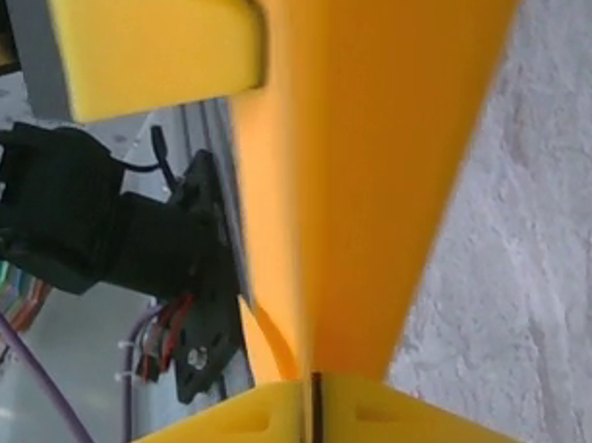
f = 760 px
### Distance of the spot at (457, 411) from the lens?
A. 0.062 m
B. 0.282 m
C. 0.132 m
B

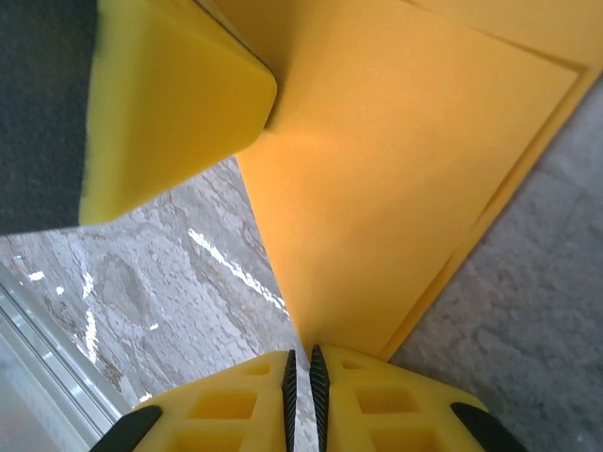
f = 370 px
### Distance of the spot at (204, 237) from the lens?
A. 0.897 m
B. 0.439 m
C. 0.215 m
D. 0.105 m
D

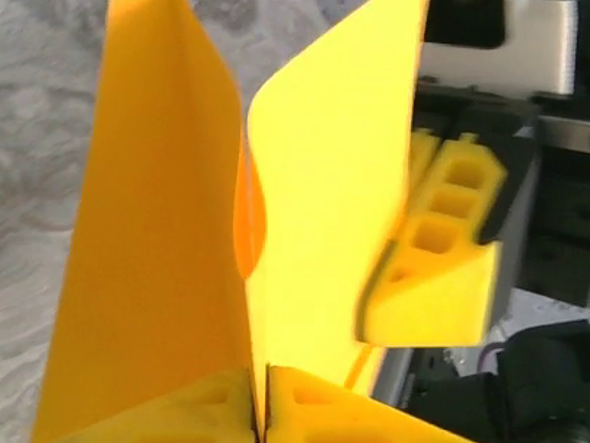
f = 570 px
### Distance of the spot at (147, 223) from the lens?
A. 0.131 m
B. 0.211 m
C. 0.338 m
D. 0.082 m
A

